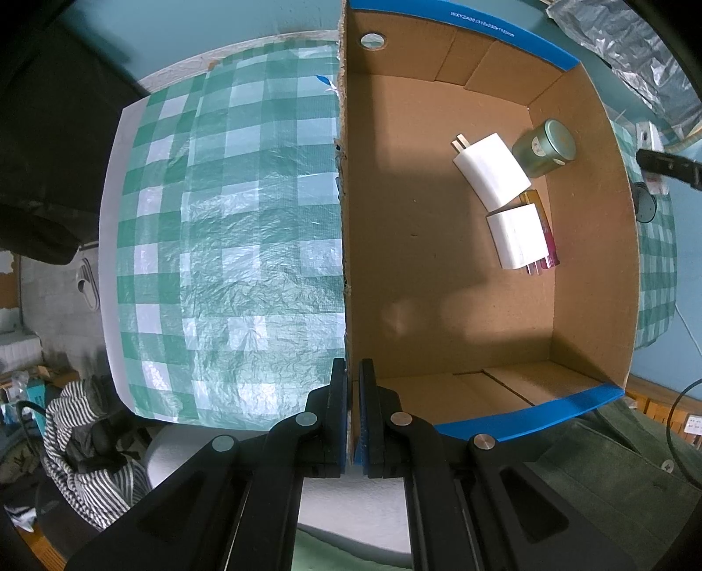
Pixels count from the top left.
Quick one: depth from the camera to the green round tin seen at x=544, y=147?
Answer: The camera is 16.4 cm from the green round tin seen at x=544, y=147.
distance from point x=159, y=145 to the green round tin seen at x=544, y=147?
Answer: They're about 38.3 cm apart.
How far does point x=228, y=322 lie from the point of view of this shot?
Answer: Maybe 22.0 cm.
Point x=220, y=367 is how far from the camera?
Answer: 22.2 cm or so.
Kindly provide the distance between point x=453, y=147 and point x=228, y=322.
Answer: Looks like 26.3 cm.
